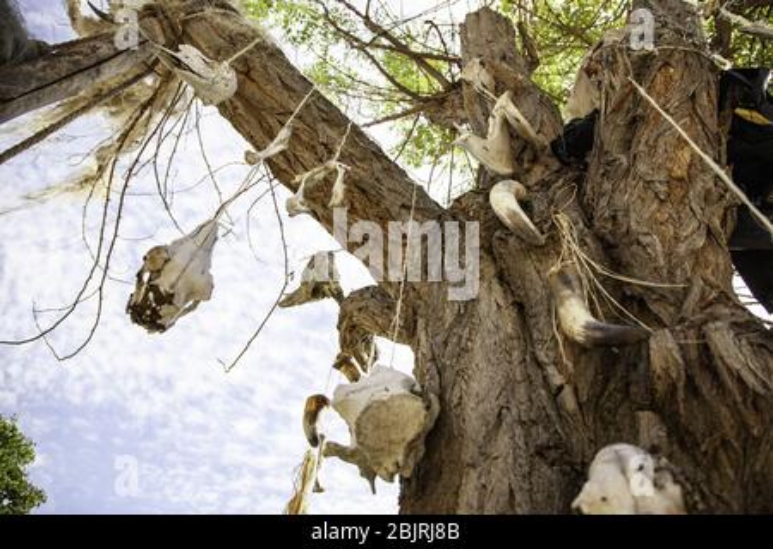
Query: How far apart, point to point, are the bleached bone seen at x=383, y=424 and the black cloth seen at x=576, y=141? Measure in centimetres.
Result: 121.6 centimetres
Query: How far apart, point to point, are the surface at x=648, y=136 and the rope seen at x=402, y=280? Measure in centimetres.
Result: 78.2 centimetres
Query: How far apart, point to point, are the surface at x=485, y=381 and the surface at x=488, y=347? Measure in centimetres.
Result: 11.6 centimetres
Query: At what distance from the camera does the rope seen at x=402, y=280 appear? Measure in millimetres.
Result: 2364 millimetres
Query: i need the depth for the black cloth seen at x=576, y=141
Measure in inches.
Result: 113.0 inches
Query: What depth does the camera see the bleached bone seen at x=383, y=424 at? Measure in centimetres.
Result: 200.6 centimetres
